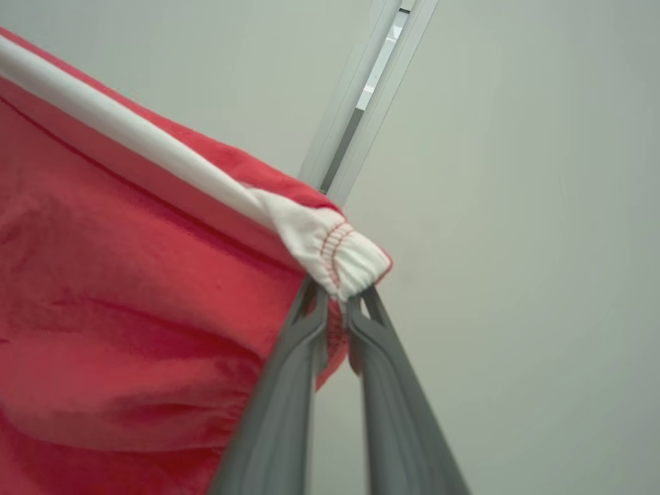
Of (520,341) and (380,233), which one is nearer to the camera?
(520,341)

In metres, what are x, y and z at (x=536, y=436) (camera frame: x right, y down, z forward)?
(0.246, 0.225, 0.401)

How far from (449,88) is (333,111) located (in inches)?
6.24

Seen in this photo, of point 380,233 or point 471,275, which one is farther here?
point 380,233

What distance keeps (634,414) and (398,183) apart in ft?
1.273

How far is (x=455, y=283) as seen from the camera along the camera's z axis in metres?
0.436

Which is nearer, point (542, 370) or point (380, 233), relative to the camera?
point (542, 370)

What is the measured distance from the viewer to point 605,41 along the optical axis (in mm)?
368

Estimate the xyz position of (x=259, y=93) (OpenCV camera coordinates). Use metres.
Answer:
(-0.101, -0.222, 0.486)

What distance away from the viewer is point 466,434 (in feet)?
1.369

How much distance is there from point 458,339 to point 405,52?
1.218ft

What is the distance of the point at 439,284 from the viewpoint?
1.435 feet

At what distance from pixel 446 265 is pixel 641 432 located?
285 mm

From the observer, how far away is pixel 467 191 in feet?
1.521

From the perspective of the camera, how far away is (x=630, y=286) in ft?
1.259

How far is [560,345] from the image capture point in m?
0.397

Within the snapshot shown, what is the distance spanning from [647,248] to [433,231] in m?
0.234

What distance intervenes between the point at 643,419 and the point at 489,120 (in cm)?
39.9

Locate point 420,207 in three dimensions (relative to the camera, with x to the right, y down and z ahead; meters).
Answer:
(0.126, -0.055, 0.472)

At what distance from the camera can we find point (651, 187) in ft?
1.214

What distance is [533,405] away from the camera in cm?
40.2
